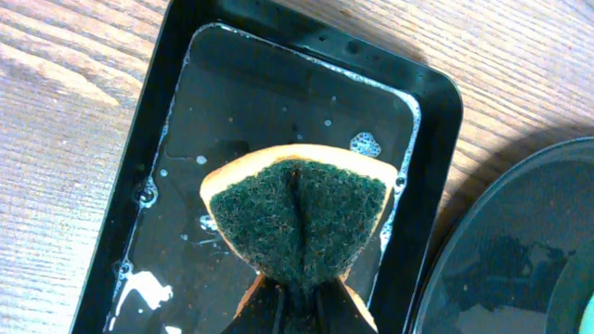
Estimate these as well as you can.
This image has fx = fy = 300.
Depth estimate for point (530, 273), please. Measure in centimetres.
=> 26.2
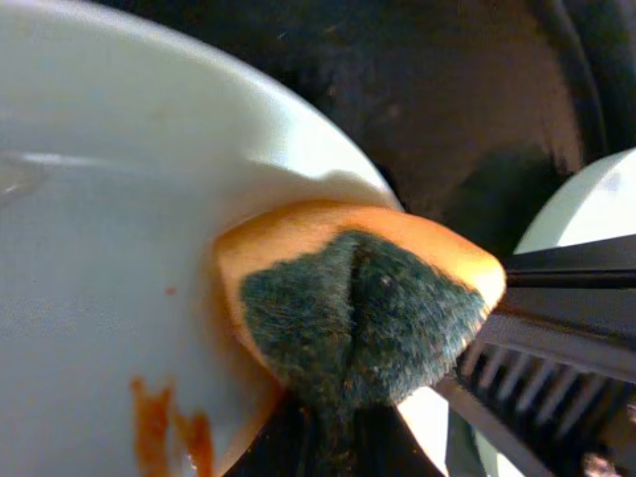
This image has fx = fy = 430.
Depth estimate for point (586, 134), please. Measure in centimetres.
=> 19.6
